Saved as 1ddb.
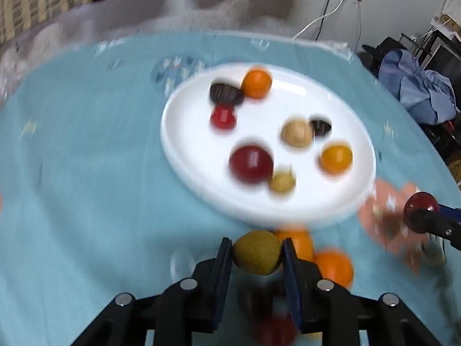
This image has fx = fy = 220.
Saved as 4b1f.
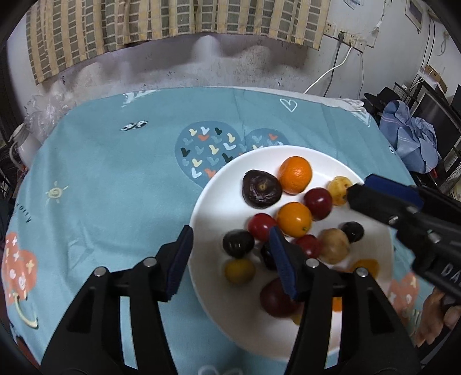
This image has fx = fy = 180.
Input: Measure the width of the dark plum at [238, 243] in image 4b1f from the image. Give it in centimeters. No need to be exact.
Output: 3
